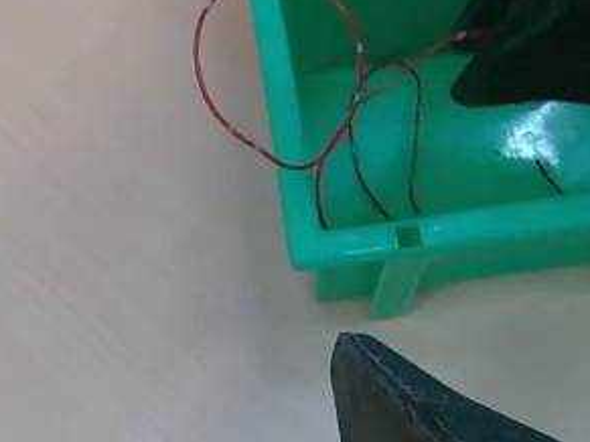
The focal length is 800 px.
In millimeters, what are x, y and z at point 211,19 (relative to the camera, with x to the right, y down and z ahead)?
(-38, -91, 361)

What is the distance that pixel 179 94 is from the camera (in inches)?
13.69

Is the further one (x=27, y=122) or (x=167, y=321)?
(x=27, y=122)

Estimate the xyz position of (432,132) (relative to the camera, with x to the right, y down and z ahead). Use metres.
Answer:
(0.055, -0.036, 0.337)

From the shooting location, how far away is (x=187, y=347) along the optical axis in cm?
30.6

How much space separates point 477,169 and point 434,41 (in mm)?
56

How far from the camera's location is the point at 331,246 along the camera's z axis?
238 mm

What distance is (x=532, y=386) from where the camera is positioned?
0.300 m

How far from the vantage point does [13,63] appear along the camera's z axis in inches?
13.96

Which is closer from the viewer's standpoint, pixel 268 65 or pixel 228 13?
pixel 268 65

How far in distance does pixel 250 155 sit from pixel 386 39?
72 mm

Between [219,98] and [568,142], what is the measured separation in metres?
0.143

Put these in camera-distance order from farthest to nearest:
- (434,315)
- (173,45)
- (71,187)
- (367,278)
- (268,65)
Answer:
(173,45), (71,187), (434,315), (367,278), (268,65)

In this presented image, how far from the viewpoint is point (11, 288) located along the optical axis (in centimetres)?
31.6

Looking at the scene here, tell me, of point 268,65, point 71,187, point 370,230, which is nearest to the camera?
point 370,230

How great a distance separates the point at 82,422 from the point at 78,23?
0.601 feet

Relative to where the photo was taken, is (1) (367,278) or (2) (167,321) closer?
(1) (367,278)

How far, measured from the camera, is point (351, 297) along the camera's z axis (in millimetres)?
310

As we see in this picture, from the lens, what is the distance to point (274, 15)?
26.9 centimetres

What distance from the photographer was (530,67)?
25.0cm

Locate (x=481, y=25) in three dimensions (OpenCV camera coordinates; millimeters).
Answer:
(62, -66, 283)

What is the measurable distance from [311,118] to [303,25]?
0.138 feet

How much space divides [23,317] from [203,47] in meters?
0.143
